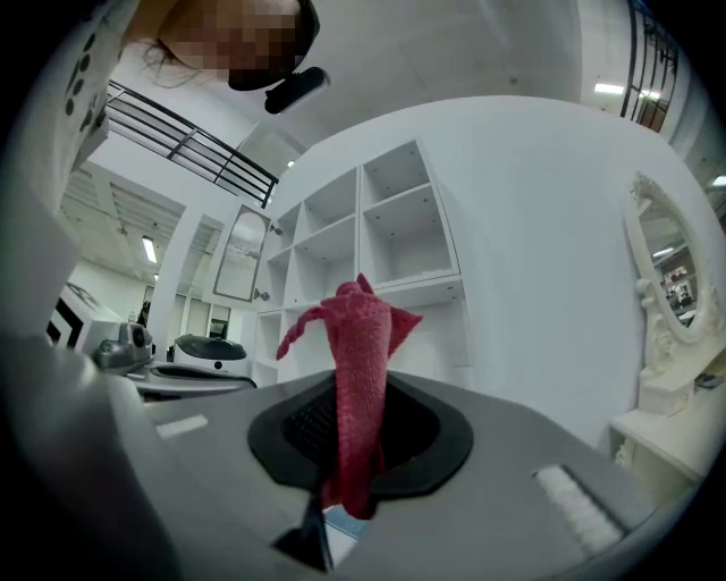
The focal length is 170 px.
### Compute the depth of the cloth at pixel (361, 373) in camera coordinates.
The estimated depth of the cloth at pixel (361, 373) from the camera is 7.8 centimeters.

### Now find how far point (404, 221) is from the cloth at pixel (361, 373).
The actual distance between the cloth at pixel (361, 373) and point (404, 221) is close to 63.7 centimeters.

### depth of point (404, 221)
In camera coordinates, point (404, 221) has a depth of 62.6 centimeters.

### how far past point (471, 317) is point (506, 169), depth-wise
The difference in camera distance, point (506, 169) minus point (471, 317), is 21.6 centimeters.

